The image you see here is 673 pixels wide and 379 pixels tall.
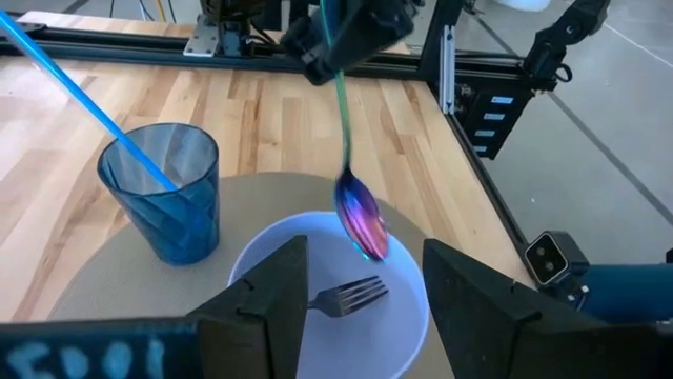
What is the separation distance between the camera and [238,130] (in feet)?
1.591

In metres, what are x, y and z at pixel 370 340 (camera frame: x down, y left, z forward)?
(0.119, -0.025, 0.272)

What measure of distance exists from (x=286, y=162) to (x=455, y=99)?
1.346 feet

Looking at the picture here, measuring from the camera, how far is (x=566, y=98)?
244.6 centimetres

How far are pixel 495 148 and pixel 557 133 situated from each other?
1698 millimetres

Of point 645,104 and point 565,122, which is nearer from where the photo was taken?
point 565,122

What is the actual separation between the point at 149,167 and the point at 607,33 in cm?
461.9

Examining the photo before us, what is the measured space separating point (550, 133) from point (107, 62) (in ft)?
7.565

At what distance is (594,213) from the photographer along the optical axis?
1.665m

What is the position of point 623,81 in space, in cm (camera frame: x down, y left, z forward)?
(-90.3, -231.1, 274.6)

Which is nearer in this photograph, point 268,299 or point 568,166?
point 268,299

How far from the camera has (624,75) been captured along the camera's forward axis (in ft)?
9.282

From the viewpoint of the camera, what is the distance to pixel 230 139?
18.45 inches

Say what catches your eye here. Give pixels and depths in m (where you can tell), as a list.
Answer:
- fork (347, 298): 0.289 m
- iridescent spoon (361, 218)

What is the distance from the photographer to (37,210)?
35.3 centimetres

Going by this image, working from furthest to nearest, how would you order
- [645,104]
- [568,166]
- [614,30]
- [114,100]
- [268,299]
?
[614,30], [645,104], [568,166], [114,100], [268,299]

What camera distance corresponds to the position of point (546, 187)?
1752 millimetres

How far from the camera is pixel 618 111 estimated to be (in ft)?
7.905
